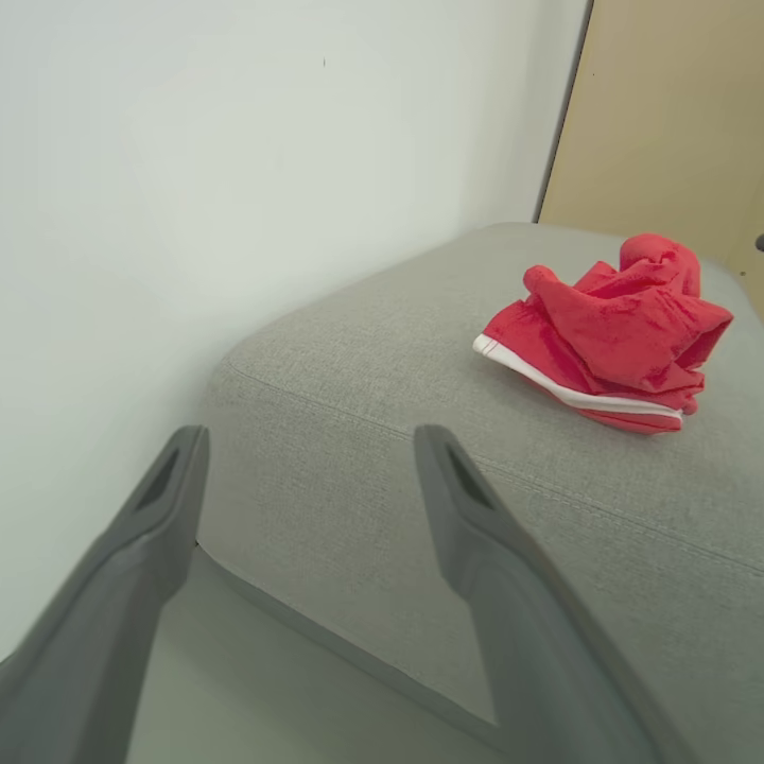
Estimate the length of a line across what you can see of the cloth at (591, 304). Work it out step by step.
True size ≈ 13.0 cm
Opposite edges: (531, 268), (698, 369)
Size in pixels = √((698 − 531)² + (369 − 268)²) = 195 px
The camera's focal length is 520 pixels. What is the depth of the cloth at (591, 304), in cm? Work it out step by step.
Distance from the camera = focal length × true size / size in pixels = 520 × 13.0 / 195 = 34.7 cm
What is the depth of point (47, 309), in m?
0.406
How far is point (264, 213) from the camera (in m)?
0.589
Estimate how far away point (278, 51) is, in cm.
51.2
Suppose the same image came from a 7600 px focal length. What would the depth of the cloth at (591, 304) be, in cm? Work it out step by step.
Distance from the camera = focal length × true size / size in pixels = 7600 × 13.0 / 195 = 506.7 cm
